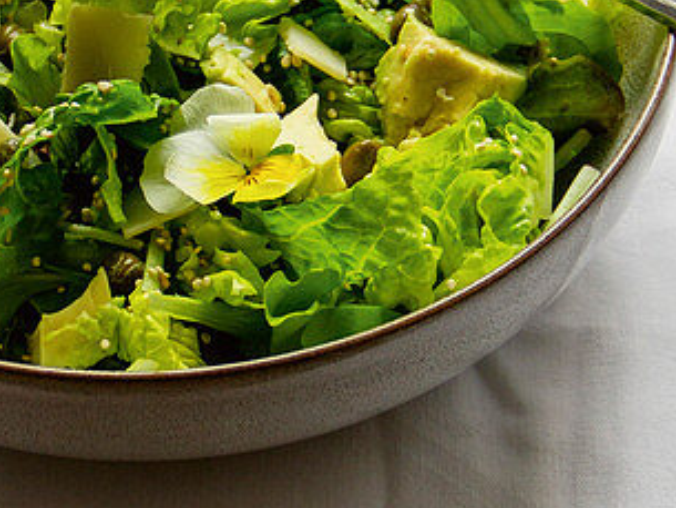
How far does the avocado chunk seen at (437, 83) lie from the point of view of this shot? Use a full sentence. The avocado chunk seen at (437, 83) has a depth from the camera of 72.6 cm.
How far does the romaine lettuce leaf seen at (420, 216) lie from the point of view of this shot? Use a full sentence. The romaine lettuce leaf seen at (420, 216) has a depth from the camera of 68.5 cm.
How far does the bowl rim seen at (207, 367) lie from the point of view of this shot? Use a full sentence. The bowl rim seen at (207, 367) has a depth from the camera of 66.3 cm.
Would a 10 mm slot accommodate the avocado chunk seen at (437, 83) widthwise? No
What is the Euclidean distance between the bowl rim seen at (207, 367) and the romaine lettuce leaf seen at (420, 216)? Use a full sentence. Measured in 3D, the distance from the bowl rim seen at (207, 367) to the romaine lettuce leaf seen at (420, 216) is 6.2 cm.
